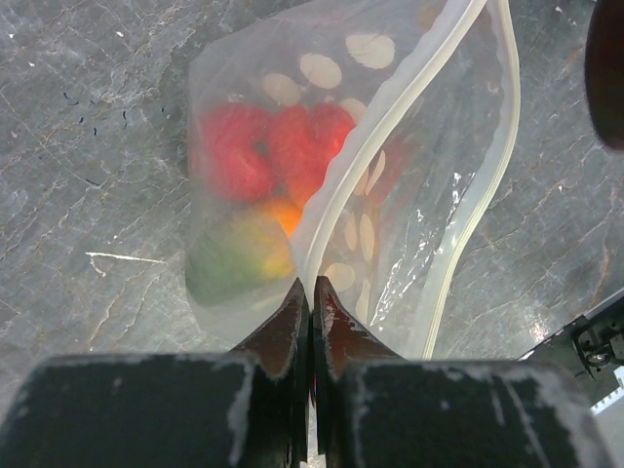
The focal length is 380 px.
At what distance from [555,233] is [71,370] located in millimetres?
484

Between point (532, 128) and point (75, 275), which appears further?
point (532, 128)

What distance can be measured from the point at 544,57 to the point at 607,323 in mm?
313

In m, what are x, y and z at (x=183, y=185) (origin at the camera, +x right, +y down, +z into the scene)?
(-0.119, -0.042, 0.336)

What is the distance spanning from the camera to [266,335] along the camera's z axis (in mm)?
89

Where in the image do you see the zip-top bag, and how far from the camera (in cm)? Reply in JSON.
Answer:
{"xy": [410, 223], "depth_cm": 39.0}

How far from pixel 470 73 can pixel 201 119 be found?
0.263m

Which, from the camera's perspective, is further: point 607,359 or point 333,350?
point 607,359

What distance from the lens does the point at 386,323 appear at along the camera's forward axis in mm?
398

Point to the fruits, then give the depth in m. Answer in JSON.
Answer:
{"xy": [263, 160], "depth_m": 0.338}

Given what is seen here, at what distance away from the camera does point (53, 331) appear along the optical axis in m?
0.327

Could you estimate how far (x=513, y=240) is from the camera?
1.352 feet

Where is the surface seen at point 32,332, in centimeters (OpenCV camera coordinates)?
(-24.6, 8.6, 32.4)

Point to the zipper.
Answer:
[390, 128]

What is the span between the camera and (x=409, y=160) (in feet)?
1.224

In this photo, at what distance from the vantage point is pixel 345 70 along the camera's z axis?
0.348 metres

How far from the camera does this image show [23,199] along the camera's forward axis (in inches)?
12.24

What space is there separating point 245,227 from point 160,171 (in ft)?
0.289

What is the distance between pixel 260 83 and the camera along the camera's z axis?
1.098 feet

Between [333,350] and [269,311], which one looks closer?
[333,350]
